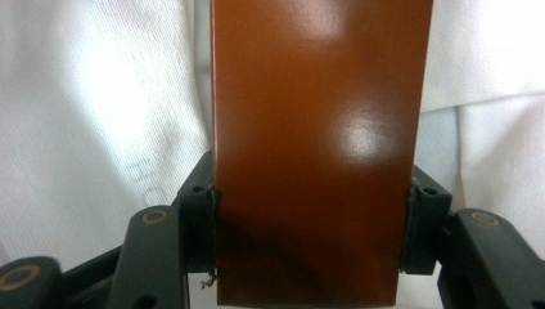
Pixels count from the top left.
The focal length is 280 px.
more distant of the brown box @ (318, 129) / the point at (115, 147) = The point at (115, 147).
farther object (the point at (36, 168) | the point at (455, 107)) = The point at (455, 107).
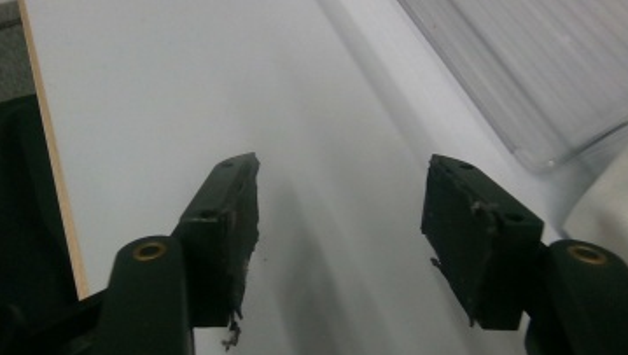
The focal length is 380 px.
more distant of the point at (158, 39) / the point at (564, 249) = The point at (158, 39).
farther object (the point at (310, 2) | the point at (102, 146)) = The point at (310, 2).
